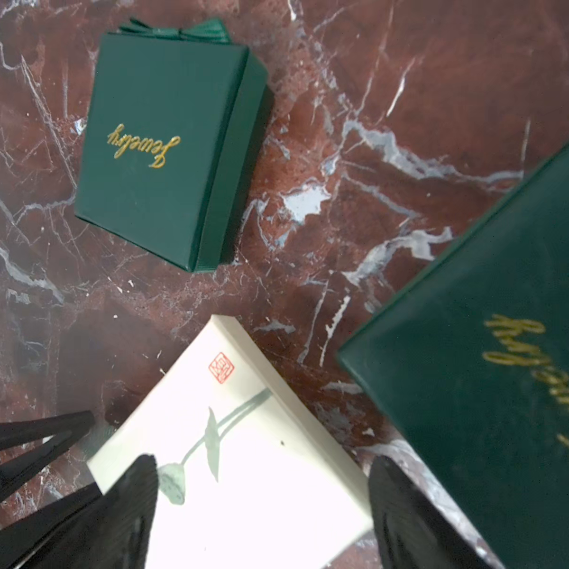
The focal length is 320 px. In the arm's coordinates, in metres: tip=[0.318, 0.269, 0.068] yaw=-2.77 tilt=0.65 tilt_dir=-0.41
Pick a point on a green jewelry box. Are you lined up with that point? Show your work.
Green jewelry box: at (181, 97)
Where the gripper would land if lowered vertically: (291, 436)
Gap right in the image ≈ -0.050 m
Gap up in the image ≈ 0.122 m
Image right, in the arm's axes = (cos(yaw), sin(yaw)) = (cos(-2.77), sin(-2.77)) = (-0.932, -0.363)
Image up, in the arm's axes = (-sin(yaw), cos(yaw)) = (0.363, -0.932)
Move = gap right × image right + gap up × image up = -0.050 × (-0.932, -0.363) + 0.122 × (0.363, -0.932) = (0.091, -0.096) m
New position = tip + move = (0.318, 0.269) + (0.091, -0.096) = (0.409, 0.173) m
Length of the move = √(0.091² + (-0.096)²) = 0.132 m
Lined up (within 0.02 m)? 0.132 ≥ 0.02, so no
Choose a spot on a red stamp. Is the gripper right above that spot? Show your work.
Red stamp: at (222, 368)
Where the gripper would land if lowered vertically: (291, 436)
Gap right in the image ≈ -0.029 m
Gap up in the image ≈ 0.019 m
Image right, in the arm's axes = (cos(yaw), sin(yaw)) = (cos(-2.77), sin(-2.77)) = (-0.932, -0.363)
Image up, in the arm's axes = (-sin(yaw), cos(yaw)) = (0.363, -0.932)
Move = gap right × image right + gap up × image up = -0.029 × (-0.932, -0.363) + 0.019 × (0.363, -0.932) = (0.034, -0.007) m
New position = tip + move = (0.318, 0.269) + (0.034, -0.007) = (0.352, 0.262) m
Length of the move = √(0.034² + (-0.007)²) = 0.035 m
Lined up (within 0.02 m)? 0.035 ≥ 0.02, so no
